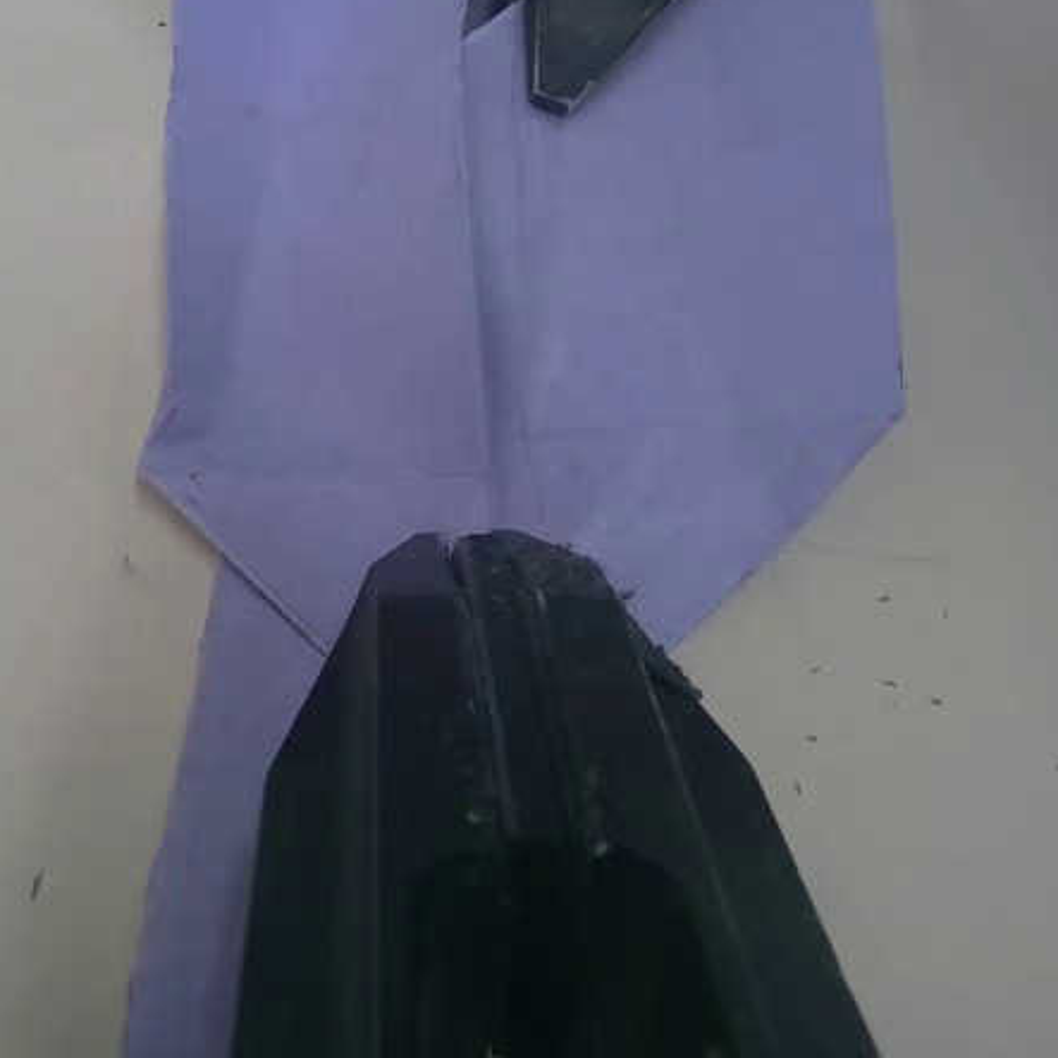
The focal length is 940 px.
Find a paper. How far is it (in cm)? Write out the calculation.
Position in the image: (600, 330)
Opposite edges: (146, 475), (826, 492)
Size in the image = √((826 − 146)² + (492 − 475)²) = 680 px
Actual size ≈ 7.3 cm
Depth = focal length × actual size / size in the image = 940 × 7.3 / 680 = 10.1 cm
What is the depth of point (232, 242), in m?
0.111
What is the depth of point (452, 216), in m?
0.112
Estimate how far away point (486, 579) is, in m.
0.075
